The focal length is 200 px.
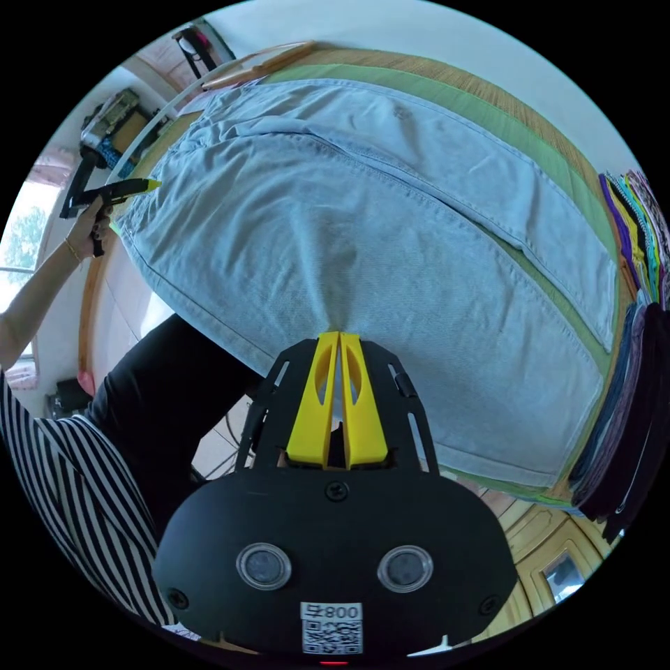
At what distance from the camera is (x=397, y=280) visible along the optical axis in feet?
0.716

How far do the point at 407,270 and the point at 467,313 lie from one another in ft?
0.295

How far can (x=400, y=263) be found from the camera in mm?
218

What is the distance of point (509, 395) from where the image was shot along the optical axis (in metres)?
0.198

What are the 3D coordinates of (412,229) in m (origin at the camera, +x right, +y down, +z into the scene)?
(0.092, -0.139, 0.215)

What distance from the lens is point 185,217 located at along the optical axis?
0.250 meters

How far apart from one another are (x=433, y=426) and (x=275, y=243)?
310mm

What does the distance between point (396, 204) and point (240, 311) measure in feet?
0.819

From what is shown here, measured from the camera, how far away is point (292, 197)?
0.766ft

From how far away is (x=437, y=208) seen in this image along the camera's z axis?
20.8 cm

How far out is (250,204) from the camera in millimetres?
240

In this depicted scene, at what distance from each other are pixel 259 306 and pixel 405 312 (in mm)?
179

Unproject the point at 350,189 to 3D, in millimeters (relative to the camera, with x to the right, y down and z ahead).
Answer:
(16, -209, 226)

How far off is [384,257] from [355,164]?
0.549 ft

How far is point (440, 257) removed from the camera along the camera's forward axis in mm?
210

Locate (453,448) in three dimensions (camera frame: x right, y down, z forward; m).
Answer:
(0.153, 0.143, 0.212)

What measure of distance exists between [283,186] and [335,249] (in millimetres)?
141

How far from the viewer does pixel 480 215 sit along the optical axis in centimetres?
20.1
